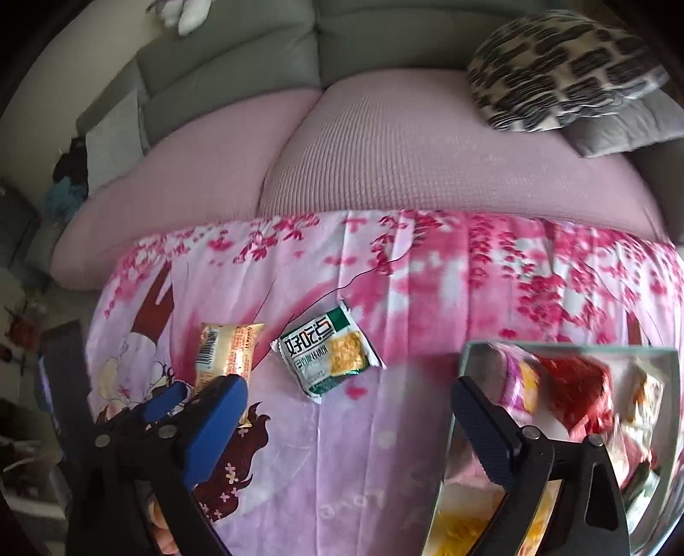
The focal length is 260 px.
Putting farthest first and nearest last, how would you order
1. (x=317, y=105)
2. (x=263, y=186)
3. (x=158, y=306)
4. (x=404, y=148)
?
(x=317, y=105) → (x=263, y=186) → (x=404, y=148) → (x=158, y=306)

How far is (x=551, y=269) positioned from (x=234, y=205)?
0.442 meters

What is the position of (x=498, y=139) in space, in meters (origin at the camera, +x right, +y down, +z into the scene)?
(0.217, -0.233, 0.277)

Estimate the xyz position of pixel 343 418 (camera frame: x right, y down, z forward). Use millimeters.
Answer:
(-3, 91, 192)

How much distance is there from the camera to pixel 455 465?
0.438 ft

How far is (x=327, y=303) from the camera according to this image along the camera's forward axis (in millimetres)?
238

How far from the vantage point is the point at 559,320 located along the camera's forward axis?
0.182 m

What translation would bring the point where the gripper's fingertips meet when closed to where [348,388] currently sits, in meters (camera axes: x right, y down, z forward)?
(0.000, 0.032, 0.072)

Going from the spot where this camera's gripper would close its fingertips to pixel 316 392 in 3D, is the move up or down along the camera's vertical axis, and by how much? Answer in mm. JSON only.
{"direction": "down", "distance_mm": 32}

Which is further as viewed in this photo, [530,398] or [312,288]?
[312,288]

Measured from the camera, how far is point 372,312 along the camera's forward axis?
0.225m

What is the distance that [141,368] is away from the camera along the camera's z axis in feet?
0.792

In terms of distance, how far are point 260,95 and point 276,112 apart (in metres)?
0.199

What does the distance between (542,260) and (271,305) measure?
0.278 meters

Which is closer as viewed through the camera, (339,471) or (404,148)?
(339,471)

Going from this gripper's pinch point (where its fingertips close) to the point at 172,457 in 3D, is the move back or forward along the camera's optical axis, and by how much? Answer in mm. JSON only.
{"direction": "back", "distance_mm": 75}

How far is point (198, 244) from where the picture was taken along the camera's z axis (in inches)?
12.51

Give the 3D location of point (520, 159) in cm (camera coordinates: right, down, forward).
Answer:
(23.4, -19.2, 26.0)

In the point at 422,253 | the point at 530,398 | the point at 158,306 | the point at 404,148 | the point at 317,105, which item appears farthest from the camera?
the point at 317,105

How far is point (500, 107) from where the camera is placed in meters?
0.268

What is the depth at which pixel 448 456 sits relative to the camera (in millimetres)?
140

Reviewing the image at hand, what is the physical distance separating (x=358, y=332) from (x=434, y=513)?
0.474 ft

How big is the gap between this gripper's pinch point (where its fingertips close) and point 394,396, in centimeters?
8.0

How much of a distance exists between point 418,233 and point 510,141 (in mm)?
228

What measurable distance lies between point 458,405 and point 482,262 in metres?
0.168

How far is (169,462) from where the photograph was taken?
0.051 metres

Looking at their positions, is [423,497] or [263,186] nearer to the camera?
[423,497]
